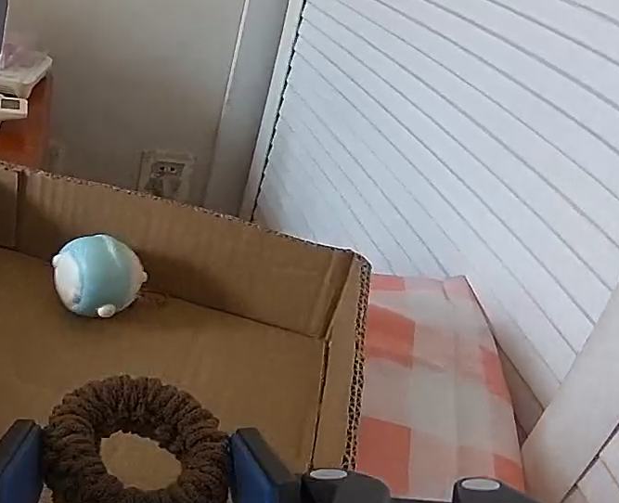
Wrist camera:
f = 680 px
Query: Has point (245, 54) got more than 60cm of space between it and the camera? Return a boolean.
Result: True
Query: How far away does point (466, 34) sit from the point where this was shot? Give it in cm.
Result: 58.4cm, roughly.
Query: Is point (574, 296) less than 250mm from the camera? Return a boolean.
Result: False
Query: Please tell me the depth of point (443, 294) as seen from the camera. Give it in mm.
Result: 541mm.
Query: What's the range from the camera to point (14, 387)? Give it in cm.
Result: About 31.4cm.
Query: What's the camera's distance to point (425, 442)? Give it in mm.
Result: Estimated at 385mm.
